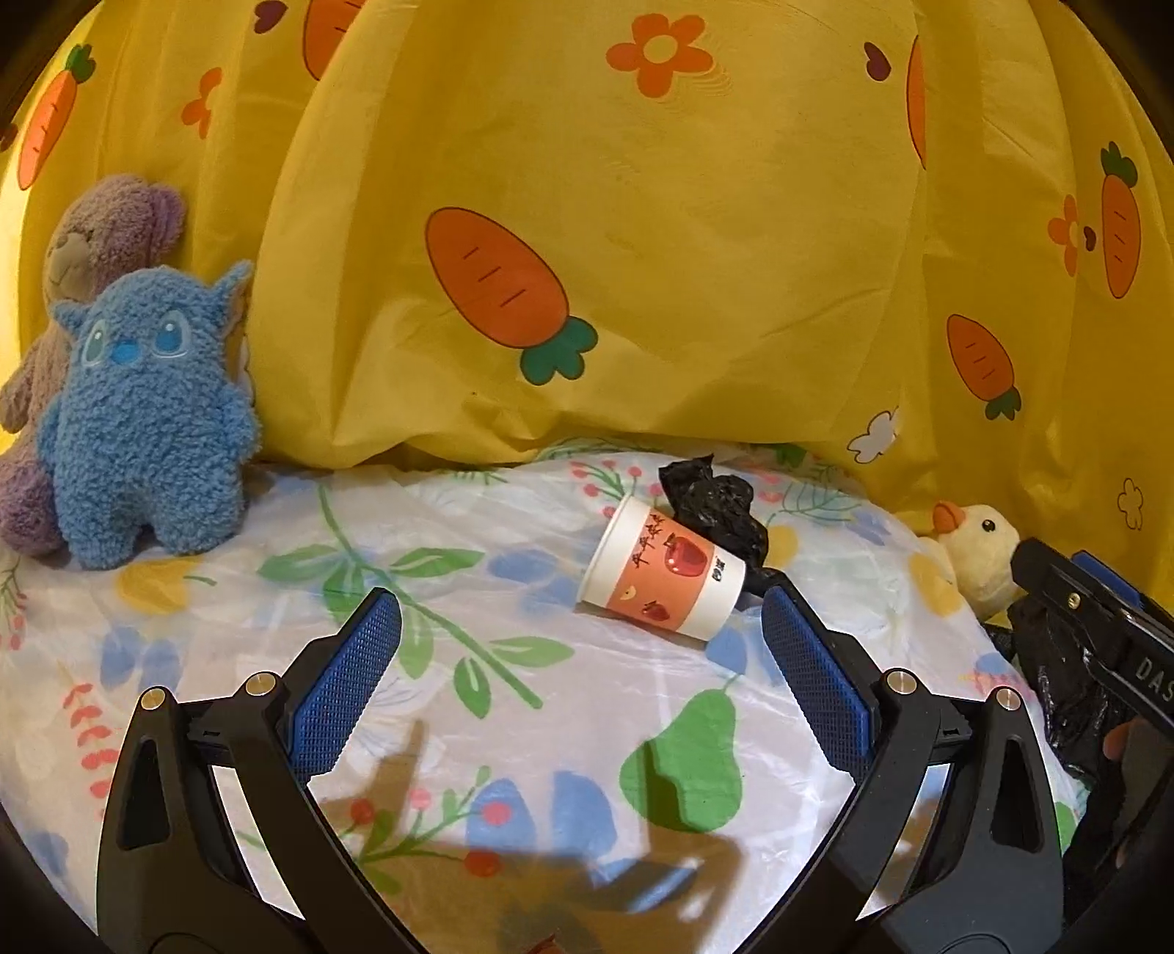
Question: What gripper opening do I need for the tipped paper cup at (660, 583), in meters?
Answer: 0.06 meters

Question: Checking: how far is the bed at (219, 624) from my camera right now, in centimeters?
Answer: 17 centimeters

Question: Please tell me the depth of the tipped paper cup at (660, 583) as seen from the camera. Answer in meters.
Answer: 0.22 meters

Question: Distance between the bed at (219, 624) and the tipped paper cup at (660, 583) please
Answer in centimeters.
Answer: 25 centimeters

